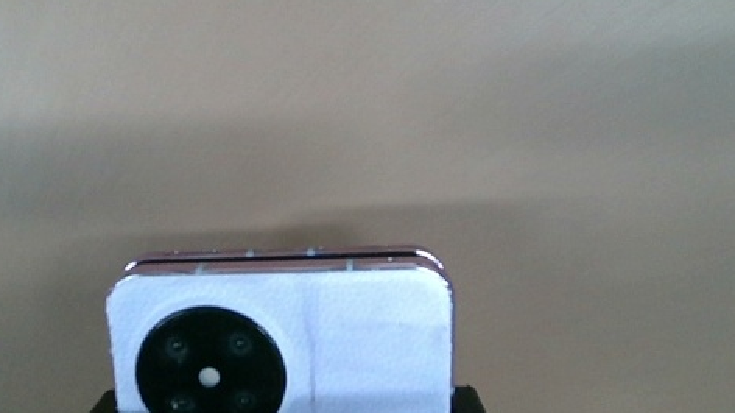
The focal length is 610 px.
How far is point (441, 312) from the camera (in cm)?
12.5
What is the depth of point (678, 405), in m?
0.21
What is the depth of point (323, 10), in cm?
18.9
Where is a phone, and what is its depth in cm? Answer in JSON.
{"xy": [284, 377], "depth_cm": 12.6}
